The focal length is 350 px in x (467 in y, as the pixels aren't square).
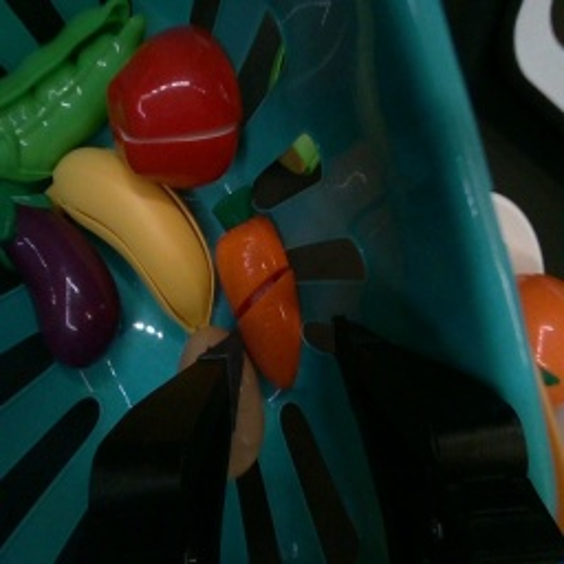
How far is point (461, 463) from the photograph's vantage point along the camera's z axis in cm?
7.1

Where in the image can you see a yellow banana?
[137,228]

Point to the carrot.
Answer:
(269, 298)

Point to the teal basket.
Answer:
(419,201)

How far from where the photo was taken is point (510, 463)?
0.236ft

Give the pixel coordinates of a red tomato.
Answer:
[177,109]

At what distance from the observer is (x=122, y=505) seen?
69 millimetres

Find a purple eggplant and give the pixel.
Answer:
(67, 285)

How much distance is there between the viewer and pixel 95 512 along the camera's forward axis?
2.72 inches
